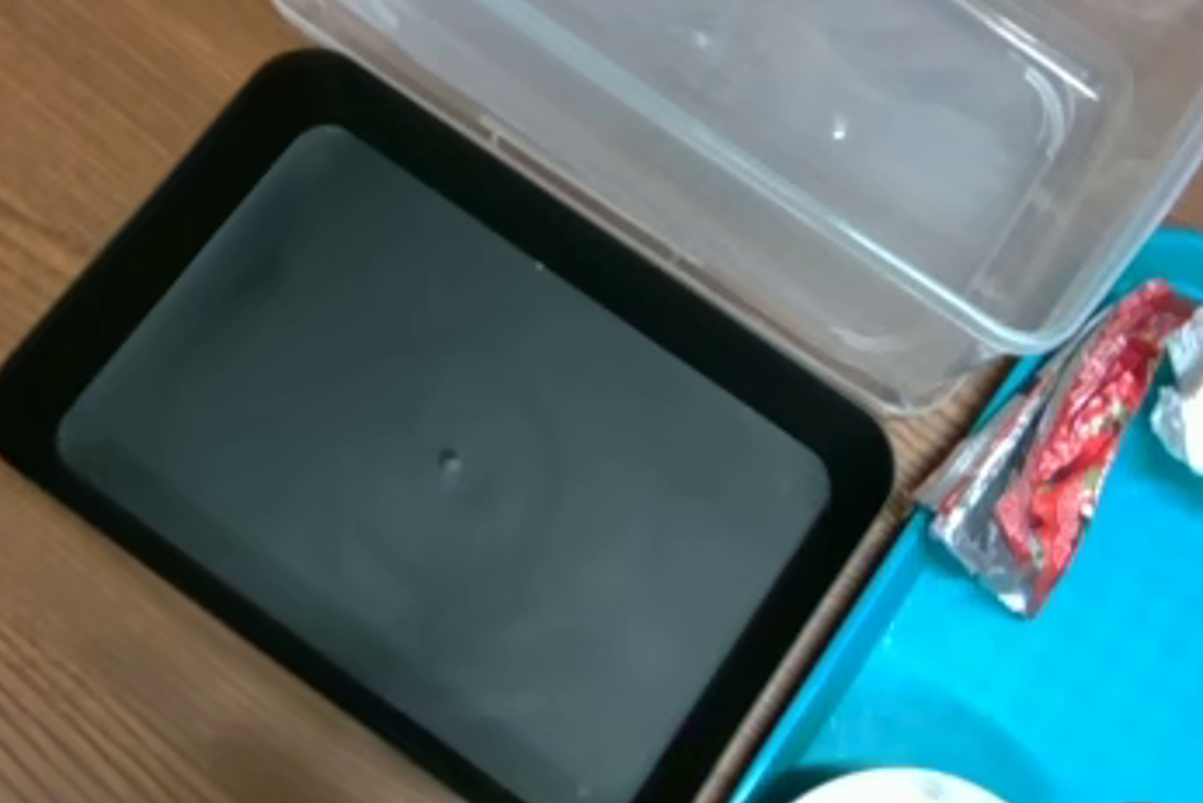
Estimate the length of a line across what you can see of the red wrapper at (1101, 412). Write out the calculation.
True size ≈ 12.7 cm
Opposite edges: (963, 566), (1191, 313)
Size in the image = √((1191 - 963)² + (566 - 313)²) = 341 px
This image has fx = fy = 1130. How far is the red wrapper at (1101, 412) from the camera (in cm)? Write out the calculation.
Distance from the camera = focal length × true size / size in the image = 1130 × 12.7 / 341 = 42.1 cm
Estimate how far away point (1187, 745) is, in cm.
41.0
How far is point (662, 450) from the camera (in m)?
0.420
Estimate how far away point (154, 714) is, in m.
0.390
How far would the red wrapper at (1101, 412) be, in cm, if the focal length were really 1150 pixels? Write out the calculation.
Distance from the camera = focal length × true size / size in the image = 1150 × 12.7 / 341 = 42.8 cm
